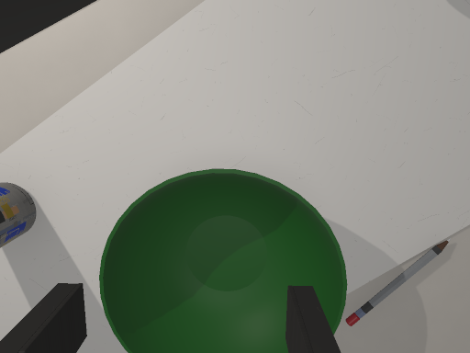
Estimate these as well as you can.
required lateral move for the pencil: Right
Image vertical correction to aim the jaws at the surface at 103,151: Up
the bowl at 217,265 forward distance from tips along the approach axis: 8.2 inches
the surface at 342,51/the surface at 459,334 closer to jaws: The surface at 342,51
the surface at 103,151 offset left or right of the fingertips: 4.1 inches left
